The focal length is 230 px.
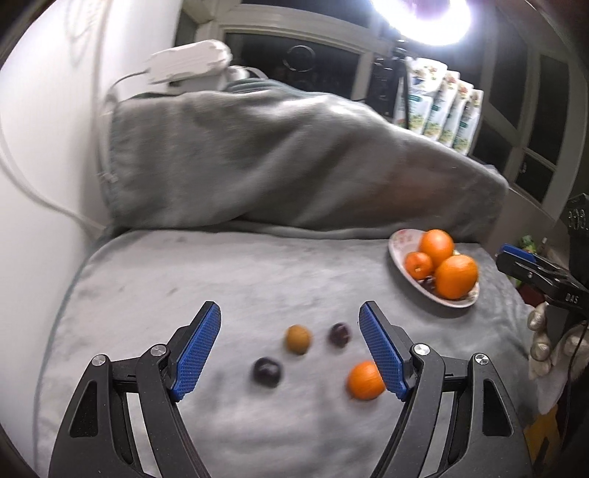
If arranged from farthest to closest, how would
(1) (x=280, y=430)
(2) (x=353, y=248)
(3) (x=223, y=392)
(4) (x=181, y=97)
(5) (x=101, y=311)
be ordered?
(2) (x=353, y=248) → (4) (x=181, y=97) → (5) (x=101, y=311) → (3) (x=223, y=392) → (1) (x=280, y=430)

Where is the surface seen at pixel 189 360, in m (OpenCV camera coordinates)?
(-0.039, 0.045, 0.073)

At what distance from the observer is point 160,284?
0.763ft

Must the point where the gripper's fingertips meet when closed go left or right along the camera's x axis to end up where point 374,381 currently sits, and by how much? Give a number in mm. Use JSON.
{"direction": "right", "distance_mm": 72}

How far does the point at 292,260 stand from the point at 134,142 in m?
0.274

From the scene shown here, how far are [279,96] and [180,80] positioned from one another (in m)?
0.155

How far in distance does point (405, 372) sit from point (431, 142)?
0.377 meters

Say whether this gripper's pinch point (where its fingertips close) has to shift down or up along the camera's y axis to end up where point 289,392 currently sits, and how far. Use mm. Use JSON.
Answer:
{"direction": "down", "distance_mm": 95}

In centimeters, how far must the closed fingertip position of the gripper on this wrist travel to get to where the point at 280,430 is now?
11.6

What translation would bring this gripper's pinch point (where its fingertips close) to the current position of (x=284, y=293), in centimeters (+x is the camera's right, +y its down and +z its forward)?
(-0.7, 2.2, 12.8)

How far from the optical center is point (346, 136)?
0.275 meters

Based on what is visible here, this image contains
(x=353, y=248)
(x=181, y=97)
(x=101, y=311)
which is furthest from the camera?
(x=353, y=248)

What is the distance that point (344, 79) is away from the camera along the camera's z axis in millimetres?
917

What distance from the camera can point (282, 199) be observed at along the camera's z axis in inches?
12.72

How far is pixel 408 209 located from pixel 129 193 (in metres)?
0.447

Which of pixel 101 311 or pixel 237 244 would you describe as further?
pixel 237 244

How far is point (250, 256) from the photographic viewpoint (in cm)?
29.7

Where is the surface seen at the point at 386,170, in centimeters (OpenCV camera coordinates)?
(14.3, -11.0, 30.3)

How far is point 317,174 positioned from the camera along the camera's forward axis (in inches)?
12.04

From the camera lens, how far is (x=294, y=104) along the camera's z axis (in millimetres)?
249

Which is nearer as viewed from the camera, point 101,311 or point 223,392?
point 223,392

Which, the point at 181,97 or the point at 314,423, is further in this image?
the point at 181,97

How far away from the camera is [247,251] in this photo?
0.303 meters

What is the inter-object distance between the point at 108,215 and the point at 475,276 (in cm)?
53.7

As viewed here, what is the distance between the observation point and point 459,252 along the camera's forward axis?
401 mm

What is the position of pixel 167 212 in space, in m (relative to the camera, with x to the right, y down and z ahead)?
(-0.179, -0.047, 0.295)

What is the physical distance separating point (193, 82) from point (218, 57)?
0.062 metres
